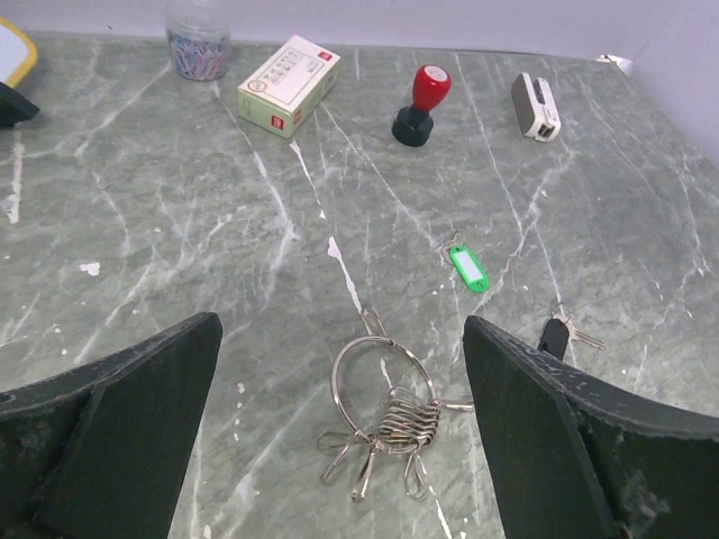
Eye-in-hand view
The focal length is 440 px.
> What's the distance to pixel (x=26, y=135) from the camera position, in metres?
0.348
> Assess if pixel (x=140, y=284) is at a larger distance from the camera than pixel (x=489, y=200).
no
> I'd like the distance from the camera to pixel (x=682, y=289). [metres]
0.458
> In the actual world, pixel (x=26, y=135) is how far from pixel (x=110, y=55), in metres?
0.127
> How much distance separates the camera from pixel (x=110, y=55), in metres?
0.422
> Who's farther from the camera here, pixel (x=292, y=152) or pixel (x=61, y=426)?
pixel (x=292, y=152)
